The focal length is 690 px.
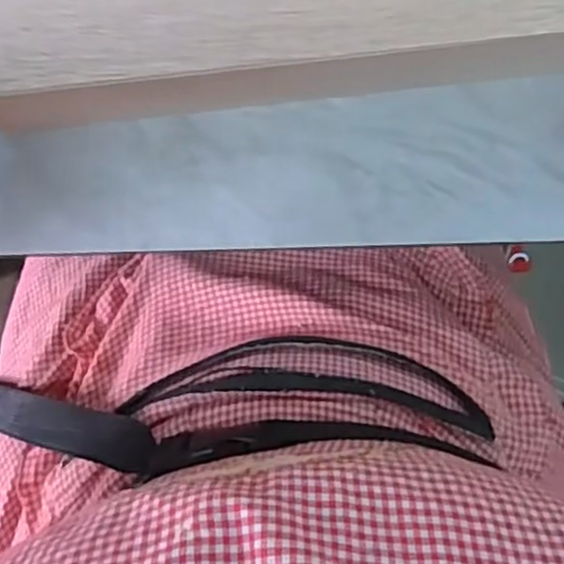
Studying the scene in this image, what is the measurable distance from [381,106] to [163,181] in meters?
0.118

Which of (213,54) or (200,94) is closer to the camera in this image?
(213,54)

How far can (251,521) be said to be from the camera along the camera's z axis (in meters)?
0.205

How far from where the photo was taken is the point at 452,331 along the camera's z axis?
396 mm

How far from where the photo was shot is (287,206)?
356 mm

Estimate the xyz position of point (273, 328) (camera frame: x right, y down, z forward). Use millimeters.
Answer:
(-4, 25, 399)

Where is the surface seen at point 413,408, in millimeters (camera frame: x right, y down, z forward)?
(67, 63, 348)

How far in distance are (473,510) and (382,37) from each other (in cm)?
17.1

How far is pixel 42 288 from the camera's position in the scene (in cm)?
48.7

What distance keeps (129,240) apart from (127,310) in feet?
0.233

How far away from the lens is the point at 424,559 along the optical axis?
19.9cm

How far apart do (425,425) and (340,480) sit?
0.455 feet

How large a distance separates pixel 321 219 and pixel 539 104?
4.98 inches

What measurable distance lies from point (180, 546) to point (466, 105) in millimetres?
250

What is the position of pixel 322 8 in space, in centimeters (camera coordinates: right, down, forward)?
(1.6, -10.5, 25.9)

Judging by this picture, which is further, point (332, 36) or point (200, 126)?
point (200, 126)

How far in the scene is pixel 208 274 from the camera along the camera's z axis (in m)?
0.420

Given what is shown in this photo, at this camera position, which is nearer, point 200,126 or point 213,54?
point 213,54

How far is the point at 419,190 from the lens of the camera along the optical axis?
0.354 meters

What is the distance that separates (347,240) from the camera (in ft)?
1.178

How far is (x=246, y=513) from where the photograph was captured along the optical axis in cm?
20.7
